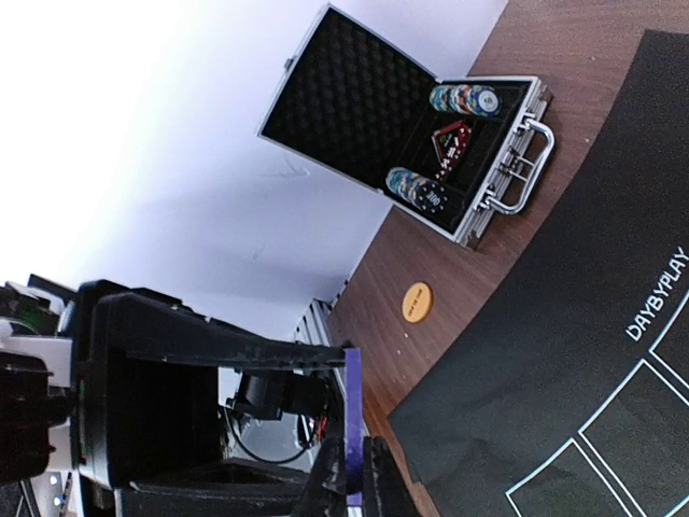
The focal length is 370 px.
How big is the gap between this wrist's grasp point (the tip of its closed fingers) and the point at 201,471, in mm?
69

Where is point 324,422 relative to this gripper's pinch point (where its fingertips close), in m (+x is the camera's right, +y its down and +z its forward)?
(-0.038, 0.185, 0.395)

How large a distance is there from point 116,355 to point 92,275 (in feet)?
1.866

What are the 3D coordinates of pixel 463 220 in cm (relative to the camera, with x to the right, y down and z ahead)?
(11.7, -3.6, 36.3)

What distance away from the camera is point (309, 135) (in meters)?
0.474

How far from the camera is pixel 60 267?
0.507m

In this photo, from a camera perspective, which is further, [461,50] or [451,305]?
[461,50]

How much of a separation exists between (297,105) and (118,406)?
43.2cm

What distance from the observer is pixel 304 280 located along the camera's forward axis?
662 millimetres

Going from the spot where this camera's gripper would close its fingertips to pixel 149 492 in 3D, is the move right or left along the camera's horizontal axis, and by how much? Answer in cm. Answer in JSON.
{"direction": "left", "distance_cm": 6.3}

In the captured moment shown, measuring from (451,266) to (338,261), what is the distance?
0.280 m

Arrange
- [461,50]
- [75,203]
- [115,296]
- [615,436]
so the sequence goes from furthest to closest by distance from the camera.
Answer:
[461,50], [75,203], [615,436], [115,296]

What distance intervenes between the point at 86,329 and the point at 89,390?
2.3cm

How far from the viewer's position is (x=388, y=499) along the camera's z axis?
62mm

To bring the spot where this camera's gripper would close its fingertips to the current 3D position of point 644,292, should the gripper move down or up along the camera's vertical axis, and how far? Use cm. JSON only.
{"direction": "up", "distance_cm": 2.8}

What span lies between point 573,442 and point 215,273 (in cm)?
57.3

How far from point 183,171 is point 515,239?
0.467 metres

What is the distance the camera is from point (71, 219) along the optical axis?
48.2 cm

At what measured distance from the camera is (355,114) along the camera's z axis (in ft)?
1.594

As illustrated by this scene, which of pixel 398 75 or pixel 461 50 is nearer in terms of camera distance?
pixel 398 75

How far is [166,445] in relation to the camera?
11.1 centimetres

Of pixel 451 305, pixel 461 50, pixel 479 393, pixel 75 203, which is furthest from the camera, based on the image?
pixel 461 50

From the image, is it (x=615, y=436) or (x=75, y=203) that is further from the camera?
(x=75, y=203)

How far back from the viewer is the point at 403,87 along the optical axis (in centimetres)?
49.1

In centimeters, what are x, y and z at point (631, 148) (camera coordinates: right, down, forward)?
(23.3, -8.9, 23.2)

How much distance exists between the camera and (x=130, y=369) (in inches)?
4.10

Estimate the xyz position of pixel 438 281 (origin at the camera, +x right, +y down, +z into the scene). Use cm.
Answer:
(10.3, 3.0, 41.4)
